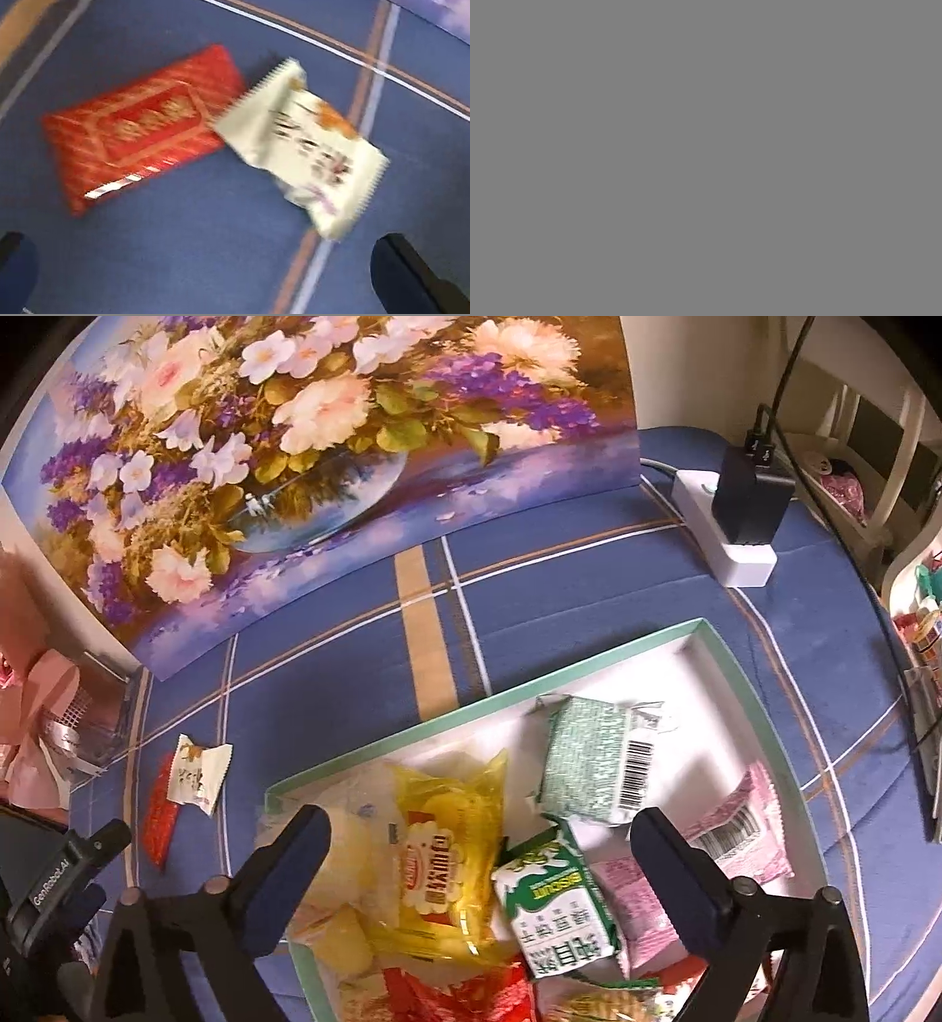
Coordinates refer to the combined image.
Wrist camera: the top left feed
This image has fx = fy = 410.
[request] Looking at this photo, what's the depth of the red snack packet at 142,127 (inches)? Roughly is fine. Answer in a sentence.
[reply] The camera sees the red snack packet at 142,127 at a depth of 9 inches.
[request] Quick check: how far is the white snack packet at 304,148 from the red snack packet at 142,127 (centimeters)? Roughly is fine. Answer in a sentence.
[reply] The white snack packet at 304,148 and the red snack packet at 142,127 sit about 9 centimeters from each other.
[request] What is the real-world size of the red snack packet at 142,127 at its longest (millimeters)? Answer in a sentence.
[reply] In the real world, the longest dimension of the red snack packet at 142,127 is about 114 millimeters.
